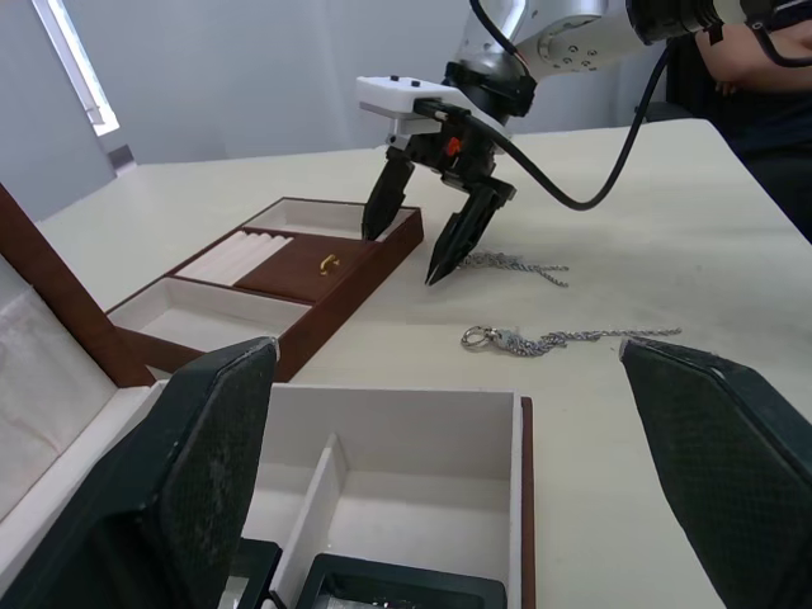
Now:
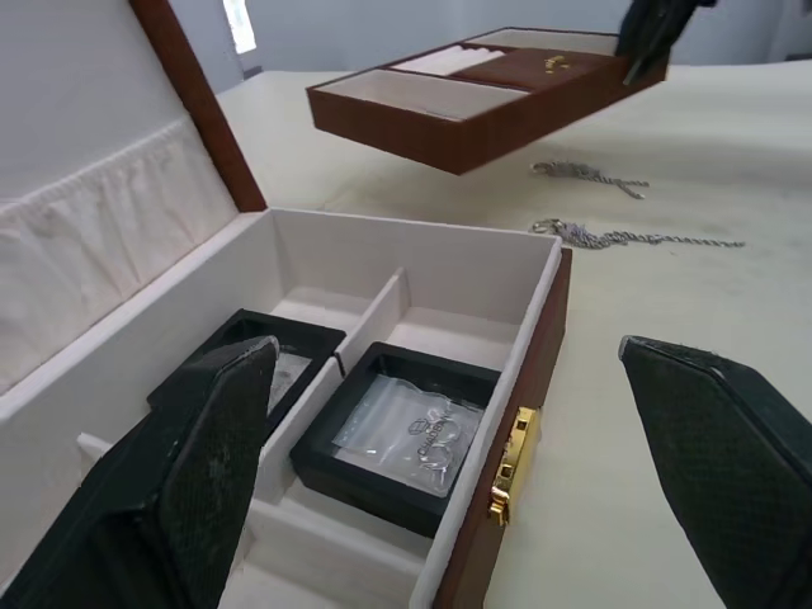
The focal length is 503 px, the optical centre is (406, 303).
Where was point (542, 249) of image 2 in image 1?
[501, 404]
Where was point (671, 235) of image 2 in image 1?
[608, 329]
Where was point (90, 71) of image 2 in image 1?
out of view
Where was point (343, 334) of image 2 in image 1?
[277, 550]
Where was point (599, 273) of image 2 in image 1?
[548, 388]
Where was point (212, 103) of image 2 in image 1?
[64, 273]
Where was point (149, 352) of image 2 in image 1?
out of view
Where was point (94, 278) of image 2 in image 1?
out of view
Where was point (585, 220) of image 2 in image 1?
[517, 322]
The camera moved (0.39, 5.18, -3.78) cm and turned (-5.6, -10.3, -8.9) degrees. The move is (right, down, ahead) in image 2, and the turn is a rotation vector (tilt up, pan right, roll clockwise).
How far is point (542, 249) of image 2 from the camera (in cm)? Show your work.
Match in image 1: (501, 404)
Lens distortion: small
Corrected for the turn = (501, 404) rotated by (5.6, 10.3, 8.9) degrees = (582, 378)
Disparity in y = 378 - 249 = 129 px
Pixels from centre = 378 - 303 = 75 px
Depth = (focal length · move down - pixels from centre · move ahead) / disparity = (503 · 5.18 - 75 · (-3.78)) / 129 = (2605.54 - (-283.5)) / 129 = 2889.04 / 129 = 22.4 cm
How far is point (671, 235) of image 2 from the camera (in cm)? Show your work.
Match in image 1: (608, 329)
Lens distortion: small
Corrected for the turn = (608, 329) rotated by (5.6, 10.3, 8.9) degrees = (718, 321)
Disparity in y = 321 - 235 = 86 px
Pixels from centre = 321 - 303 = 18 px
Depth = (focal length · move down - pixels from centre · move ahead) / disparity = (503 · 5.18 - 18 · (-3.78)) / 86 = (2605.54 - (-68.04)) / 86 = 2673.58 / 86 = 31.1 cm
